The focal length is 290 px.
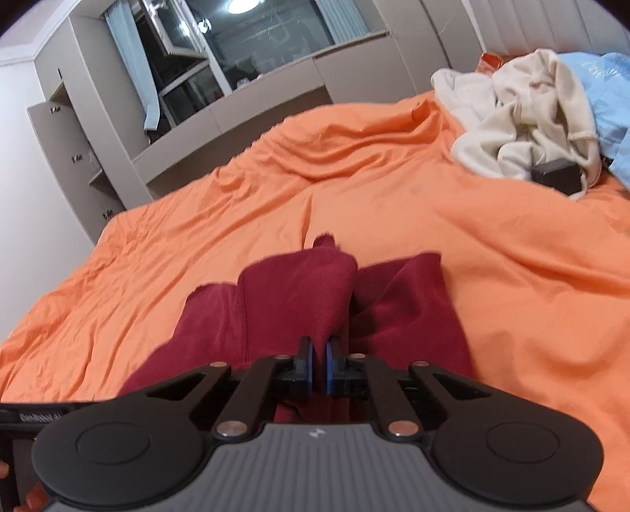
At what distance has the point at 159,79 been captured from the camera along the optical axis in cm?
179.6

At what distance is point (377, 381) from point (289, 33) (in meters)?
3.018

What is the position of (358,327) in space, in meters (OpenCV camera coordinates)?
(0.028, 0.039, 0.203)

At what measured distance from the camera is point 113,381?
0.350 metres

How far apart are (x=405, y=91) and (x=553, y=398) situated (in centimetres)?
173.7

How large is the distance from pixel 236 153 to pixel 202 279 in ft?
5.203

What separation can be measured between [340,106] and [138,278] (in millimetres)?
716

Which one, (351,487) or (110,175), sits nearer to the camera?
(351,487)

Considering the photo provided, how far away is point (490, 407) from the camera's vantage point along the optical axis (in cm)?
5.8

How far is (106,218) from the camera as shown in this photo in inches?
73.80

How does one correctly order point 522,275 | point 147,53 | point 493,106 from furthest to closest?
point 147,53 → point 493,106 → point 522,275

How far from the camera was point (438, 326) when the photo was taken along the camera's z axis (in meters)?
0.167

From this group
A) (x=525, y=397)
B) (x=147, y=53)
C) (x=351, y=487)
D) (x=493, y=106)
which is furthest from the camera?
(x=147, y=53)

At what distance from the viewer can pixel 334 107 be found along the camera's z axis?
2.262 ft

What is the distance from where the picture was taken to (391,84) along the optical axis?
1.379m

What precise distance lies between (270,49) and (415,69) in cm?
164.0

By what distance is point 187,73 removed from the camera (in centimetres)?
184.5

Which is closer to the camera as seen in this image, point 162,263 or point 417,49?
point 162,263

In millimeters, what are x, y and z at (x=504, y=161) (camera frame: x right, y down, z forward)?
(249, -147, 310)

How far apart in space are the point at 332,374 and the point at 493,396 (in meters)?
0.055

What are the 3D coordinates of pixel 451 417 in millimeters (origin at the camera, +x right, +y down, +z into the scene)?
(31, 34, 57)

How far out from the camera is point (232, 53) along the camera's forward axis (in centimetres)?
218.3

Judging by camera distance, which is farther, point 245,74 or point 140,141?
point 245,74
